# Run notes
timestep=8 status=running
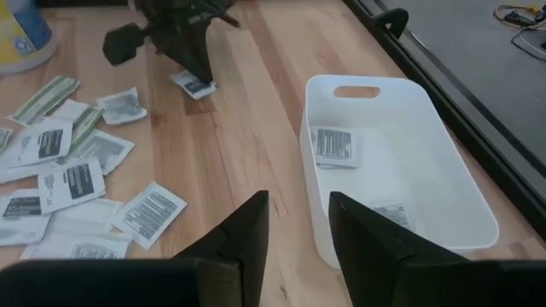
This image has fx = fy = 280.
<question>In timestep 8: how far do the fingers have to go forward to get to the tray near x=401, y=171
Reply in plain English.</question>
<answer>8.4 inches.</answer>
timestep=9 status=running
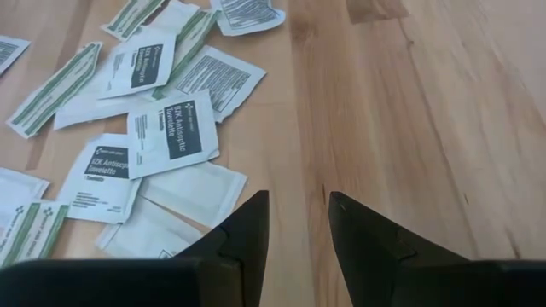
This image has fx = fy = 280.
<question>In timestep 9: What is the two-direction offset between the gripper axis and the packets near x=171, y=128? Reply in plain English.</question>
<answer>The offset is 3.1 inches left and 0.3 inches up.</answer>
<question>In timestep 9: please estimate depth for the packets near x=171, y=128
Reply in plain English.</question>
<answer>I'd estimate 6.9 inches.</answer>
